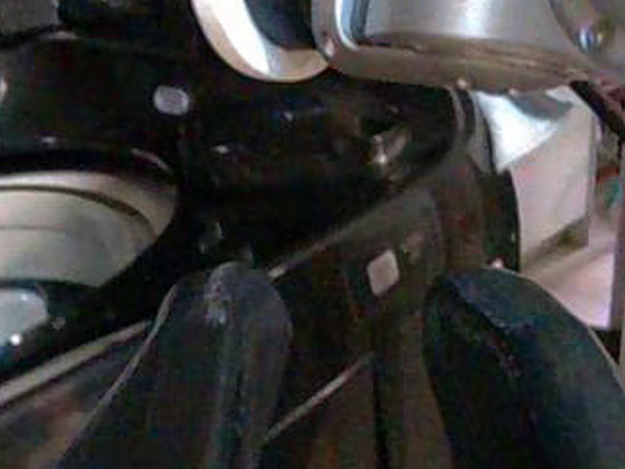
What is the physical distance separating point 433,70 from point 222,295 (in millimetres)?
89

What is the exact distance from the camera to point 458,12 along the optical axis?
13.8 cm

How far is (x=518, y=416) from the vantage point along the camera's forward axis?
0.232 feet

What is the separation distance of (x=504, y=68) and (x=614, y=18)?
0.083 ft

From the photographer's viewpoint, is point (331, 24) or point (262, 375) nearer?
point (262, 375)

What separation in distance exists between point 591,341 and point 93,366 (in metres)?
0.157

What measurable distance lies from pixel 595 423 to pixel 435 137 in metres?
0.262

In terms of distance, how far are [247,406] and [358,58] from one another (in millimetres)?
102

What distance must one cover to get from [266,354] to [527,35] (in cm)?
7.9

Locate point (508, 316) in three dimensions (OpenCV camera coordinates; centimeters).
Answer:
(2.0, 0.8, 8.2)

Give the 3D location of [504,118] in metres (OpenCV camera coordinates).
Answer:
(0.083, -0.050, 0.341)

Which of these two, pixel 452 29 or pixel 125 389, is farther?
pixel 452 29

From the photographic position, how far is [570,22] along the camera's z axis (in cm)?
12.9

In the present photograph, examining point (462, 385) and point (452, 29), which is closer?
point (462, 385)

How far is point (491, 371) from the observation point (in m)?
0.077

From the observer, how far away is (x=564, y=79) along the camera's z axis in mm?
144

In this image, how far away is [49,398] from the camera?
0.654 feet

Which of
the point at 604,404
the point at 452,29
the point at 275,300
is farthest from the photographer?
the point at 452,29

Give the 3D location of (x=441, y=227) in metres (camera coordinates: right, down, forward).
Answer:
(0.049, -0.003, 0.302)

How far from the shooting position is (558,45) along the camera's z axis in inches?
5.18

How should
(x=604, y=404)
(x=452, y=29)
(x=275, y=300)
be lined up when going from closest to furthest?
(x=604, y=404)
(x=275, y=300)
(x=452, y=29)

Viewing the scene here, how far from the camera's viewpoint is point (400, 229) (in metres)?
0.285

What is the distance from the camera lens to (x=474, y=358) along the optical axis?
3.25 inches
